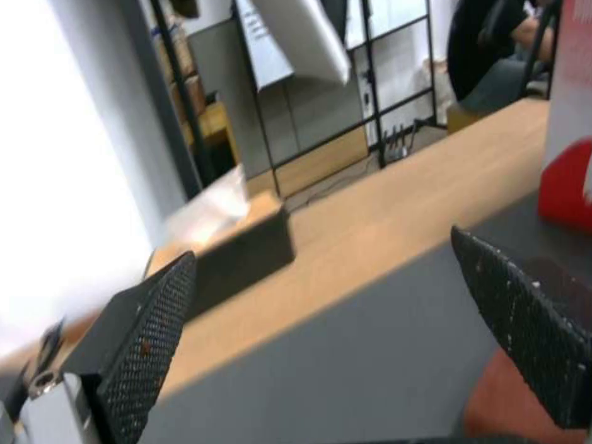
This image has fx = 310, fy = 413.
How far away from the viewer does point (376, 393) sit?
34.5 cm
Measure how far point (306, 157) and point (376, 393) are from each other.
243.3 cm
Check whether the distance from the camera to point (238, 419) is below 20 cm. Answer yes or no.
No
Is point (347, 303) more in the foreground than point (360, 407)? Answer yes or no.
No
What distance is point (271, 154) from the camera at?
265.6 cm
Point (238, 419) from point (360, 407), distance?
14.7 cm
How far is point (256, 75) from where the picture was taken?
229.3 cm
Please determine how far apart point (256, 75) and point (347, 303) are.
207.8 cm
